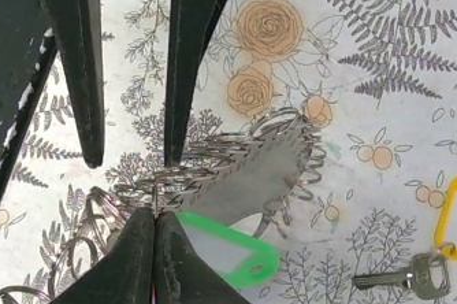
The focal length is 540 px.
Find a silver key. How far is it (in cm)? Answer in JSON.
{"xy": [416, 278], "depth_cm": 28.8}
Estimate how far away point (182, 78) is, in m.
0.143
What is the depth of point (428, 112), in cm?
30.3
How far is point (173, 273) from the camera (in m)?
0.098
